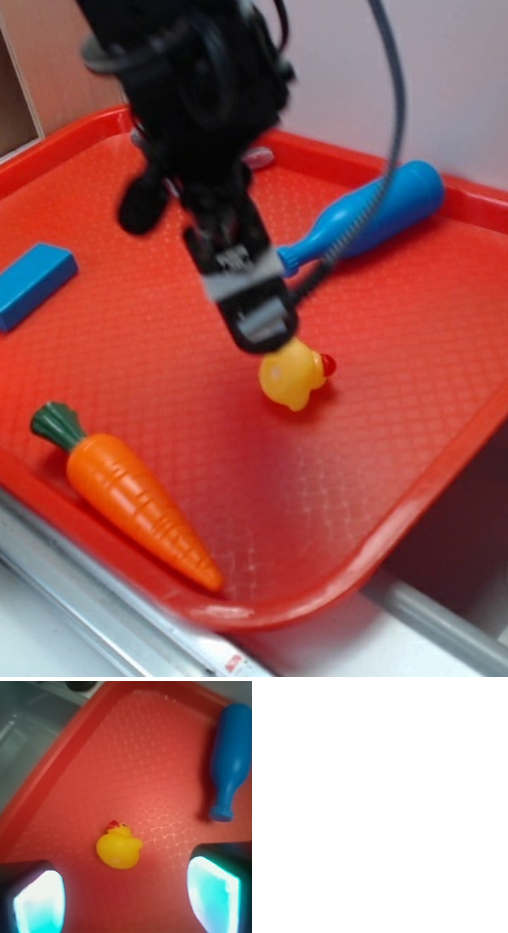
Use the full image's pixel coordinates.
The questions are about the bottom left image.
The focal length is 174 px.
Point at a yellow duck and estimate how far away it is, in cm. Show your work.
Position in the image: (119, 848)
Opposite edges: (103, 835), (138, 860)
Apparent span = sqrt((138 - 103)^2 + (860 - 835)^2) = 43 px
Real span ≈ 3.1 cm
Distance from the camera = focal length * real span / apparent span = 174 * 3.1 / 43 = 12.5 cm
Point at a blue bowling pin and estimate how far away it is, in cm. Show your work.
Position in the image: (233, 760)
Opposite edges: (211, 759), (251, 765)
Apparent span = sqrt((251 - 211)^2 + (765 - 759)^2) = 40 px
Real span ≈ 3.1 cm
Distance from the camera = focal length * real span / apparent span = 174 * 3.1 / 40 = 13.5 cm
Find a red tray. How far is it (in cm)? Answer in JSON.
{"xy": [142, 760], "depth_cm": 15.9}
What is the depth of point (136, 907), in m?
0.13
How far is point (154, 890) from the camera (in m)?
0.14
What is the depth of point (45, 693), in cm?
18.0
